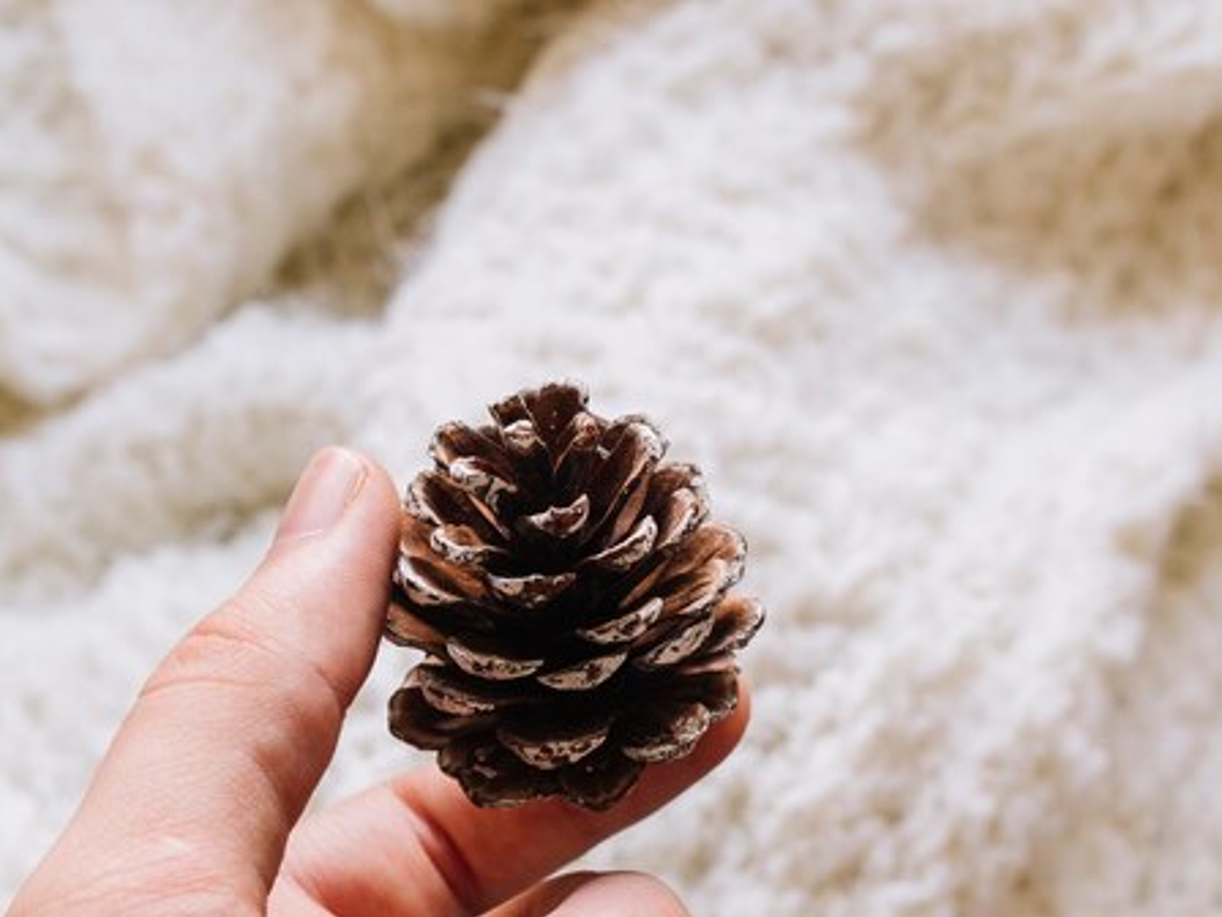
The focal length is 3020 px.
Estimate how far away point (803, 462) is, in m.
0.50
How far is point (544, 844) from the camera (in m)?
0.42
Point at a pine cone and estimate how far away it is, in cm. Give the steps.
Position in the image: (560, 601)
Edges: (560, 383), (565, 798)
Span in pixels = √((565 − 560)² + (798 − 383)²) = 415 px
Real span ≈ 5.0 cm
Distance from the camera = focal length × real span / span in pixels = 3020 × 5.0 / 415 = 36.4 cm
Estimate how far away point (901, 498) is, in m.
0.50
